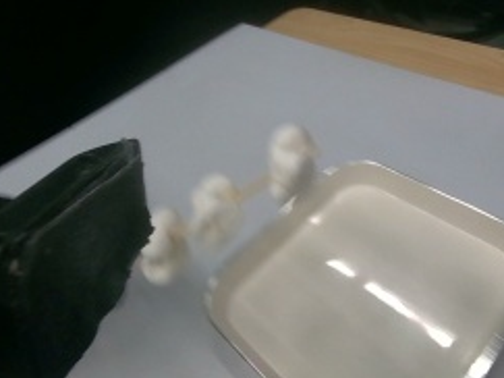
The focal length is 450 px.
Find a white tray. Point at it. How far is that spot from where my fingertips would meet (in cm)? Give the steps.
Where the fingertips would meet: pixel (351, 167), depth ~ 11.2 cm
White tray: pixel (374, 291), depth ~ 26.1 cm
Ahead = object depth - fingertip depth = 26.1 - 11.2 = 14.9 cm
Right of the fingertips ~ 2.5 cm
Down from the fingertips ~ 8.3 cm
Distance = sqrt(ahead**2 + right**2 + down**2) = sqrt(14.9**2 + 2.5**2 + 8.3**2) = 17.2 cm
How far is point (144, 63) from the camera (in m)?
0.730
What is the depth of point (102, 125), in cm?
48.0
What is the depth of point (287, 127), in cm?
40.4
